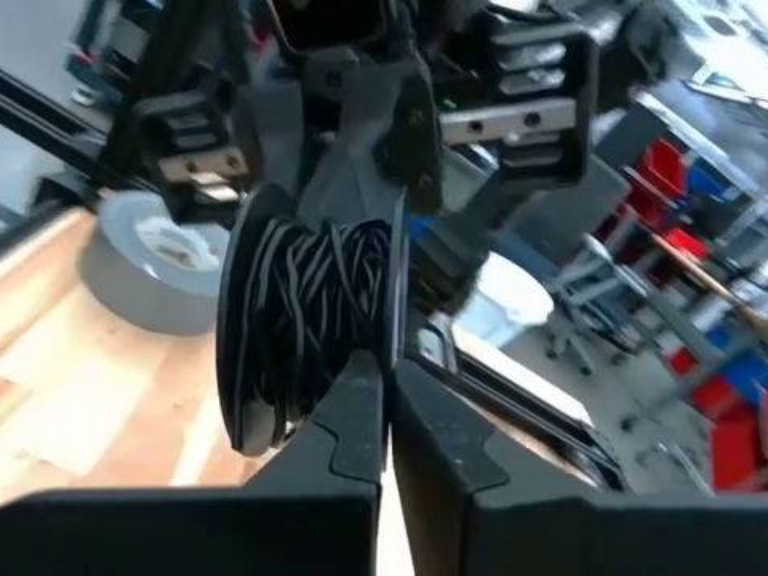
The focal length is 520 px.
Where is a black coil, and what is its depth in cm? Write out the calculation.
Location: (319, 277)
Endpoints: (244, 317), (383, 326)
Size in pixels = sqrt((383 - 244)^2 + (326 - 317)^2) = 139 px
Physical size: about 3.2 cm
Distance from the camera = focal length * physical size / size in pixels = 520 * 3.2 / 139 = 12.0 cm
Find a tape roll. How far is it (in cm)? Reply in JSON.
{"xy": [151, 261], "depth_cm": 40.2}
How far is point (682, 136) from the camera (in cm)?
438.5
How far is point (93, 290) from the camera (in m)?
0.408
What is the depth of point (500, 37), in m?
0.186
